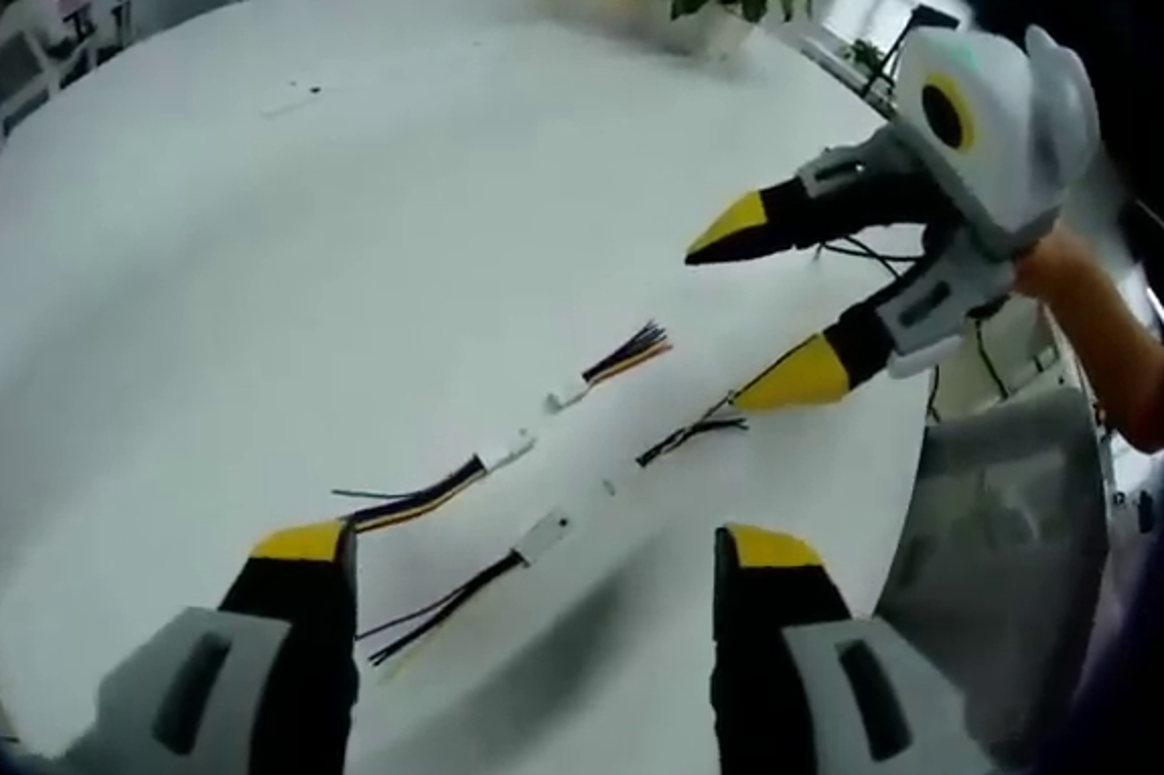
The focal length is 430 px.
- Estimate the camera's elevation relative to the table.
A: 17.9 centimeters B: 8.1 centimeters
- A
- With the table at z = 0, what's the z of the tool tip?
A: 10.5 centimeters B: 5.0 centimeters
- B
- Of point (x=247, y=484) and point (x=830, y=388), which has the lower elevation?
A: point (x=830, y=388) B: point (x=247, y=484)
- B
